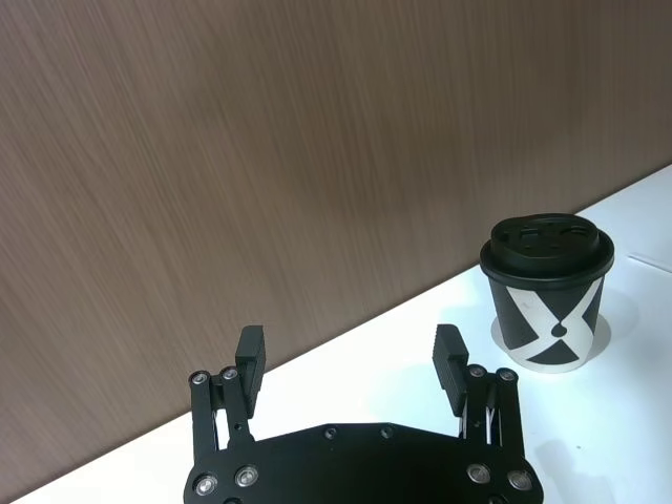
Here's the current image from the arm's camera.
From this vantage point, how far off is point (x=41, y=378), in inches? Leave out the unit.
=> 13.3
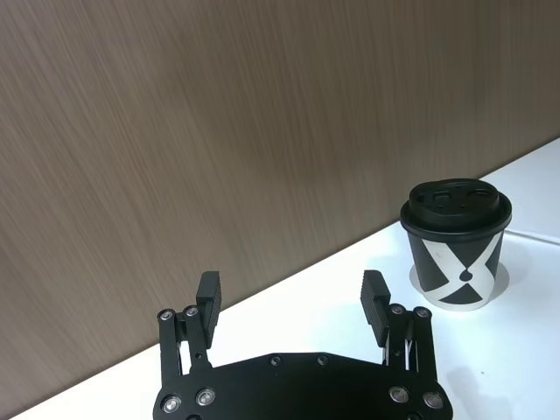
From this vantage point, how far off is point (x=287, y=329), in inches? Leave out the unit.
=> 14.4
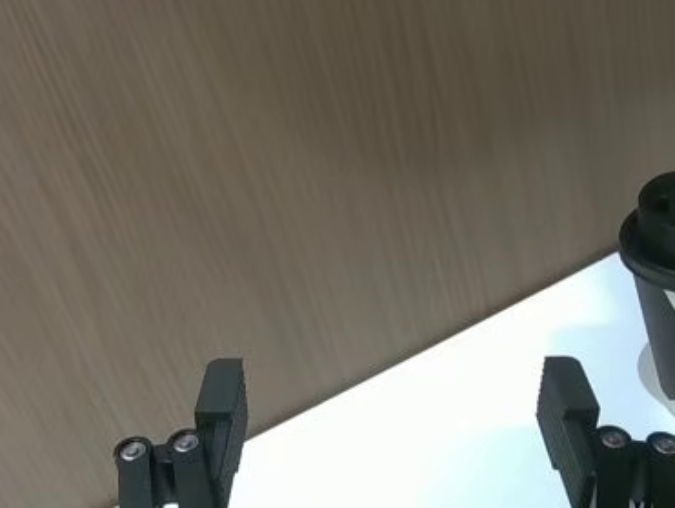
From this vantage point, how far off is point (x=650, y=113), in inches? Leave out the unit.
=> 18.6
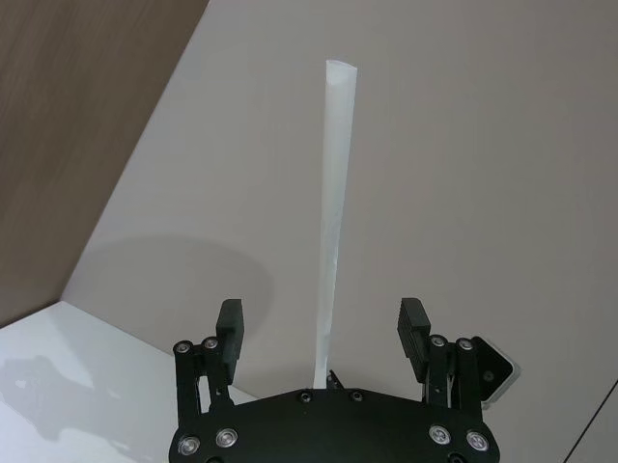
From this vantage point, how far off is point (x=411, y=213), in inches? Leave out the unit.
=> 26.0
